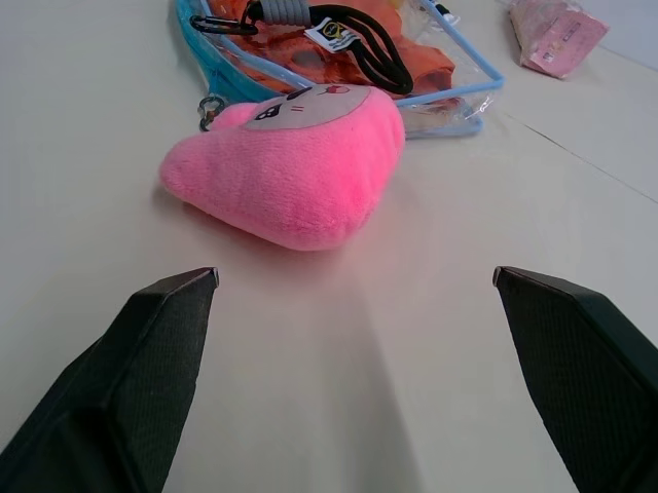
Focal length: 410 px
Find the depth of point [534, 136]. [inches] 12.4
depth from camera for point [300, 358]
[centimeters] 14.0
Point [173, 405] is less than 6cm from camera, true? No
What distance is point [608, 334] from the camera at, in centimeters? 6.5
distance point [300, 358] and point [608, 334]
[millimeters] 96
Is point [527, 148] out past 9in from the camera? Yes
